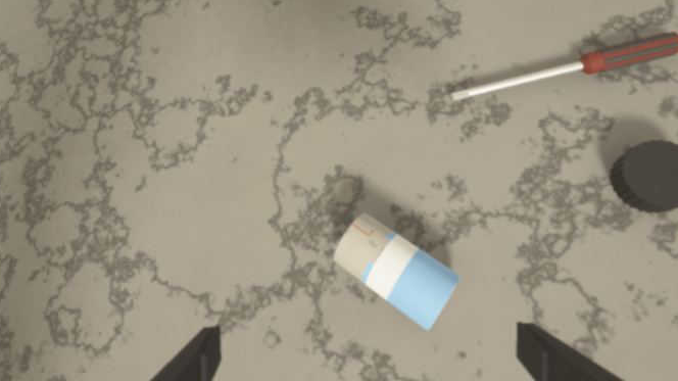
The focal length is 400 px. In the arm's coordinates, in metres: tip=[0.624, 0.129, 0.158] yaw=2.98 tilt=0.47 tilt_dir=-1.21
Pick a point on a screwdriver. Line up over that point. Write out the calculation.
Screwdriver: pixel (594, 61)
Going straight down, the gripper lands at: (403, 312)
Error right in the image ≈ 0.122 m
Error up in the image ≈ 0.134 m
Image right, in the arm's axes = (cos(yaw), sin(yaw)) = (cos(2.98), sin(2.98)) = (-0.987, 0.161)
Image up, in the arm's axes = (-sin(yaw), cos(yaw)) = (-0.161, -0.987)
Move = error right × image right + error up × image up = 0.122 × (-0.987, 0.161) + 0.134 × (-0.161, -0.987) = (-0.142, -0.113) m
Goal = tip + move = (0.624, 0.129) + (-0.142, -0.113) = (0.482, 0.016) m
Length of the move = √((-0.142)² + (-0.113)²) = 0.181 m
Already lined up (within 0.02 m)? 0.181 ≥ 0.02, so no
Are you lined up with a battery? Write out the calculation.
Battery: pixel (396, 270)
Going straight down, the gripper lands at: (403, 312)
Error right in the image ≈ 0.001 m
Error up in the image ≈ 0.023 m
Image right, in the arm's axes = (cos(yaw), sin(yaw)) = (cos(2.98), sin(2.98)) = (-0.987, 0.161)
Image up, in the arm's axes = (-sin(yaw), cos(yaw)) = (-0.161, -0.987)
Move = error right × image right + error up × image up = 0.001 × (-0.987, 0.161) + 0.023 × (-0.161, -0.987) = (-0.005, -0.023) m
Goal = tip + move = (0.624, 0.129) + (-0.005, -0.023) = (0.619, 0.106) m
Length of the move = √((-0.005)² + (-0.023)²) = 0.024 m
Lined up (within 0.02 m)? 0.024 ≥ 0.02, so no
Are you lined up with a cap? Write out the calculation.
Cap: pixel (651, 177)
Going straight down, the gripper lands at: (403, 312)
Error right in the image ≈ 0.130 m
Error up in the image ≈ 0.064 m
Image right, in the arm's axes = (cos(yaw), sin(yaw)) = (cos(2.98), sin(2.98)) = (-0.987, 0.161)
Image up, in the arm's axes = (-sin(yaw), cos(yaw)) = (-0.161, -0.987)
Move = error right × image right + error up × image up = 0.130 × (-0.987, 0.161) + 0.064 × (-0.161, -0.987) = (-0.139, -0.042) m
Goal = tip + move = (0.624, 0.129) + (-0.139, -0.042) = (0.485, 0.087) m
Length of the move = √((-0.139)² + (-0.042)²) = 0.145 m
Lined up (within 0.02 m)? 0.145 ≥ 0.02, so no
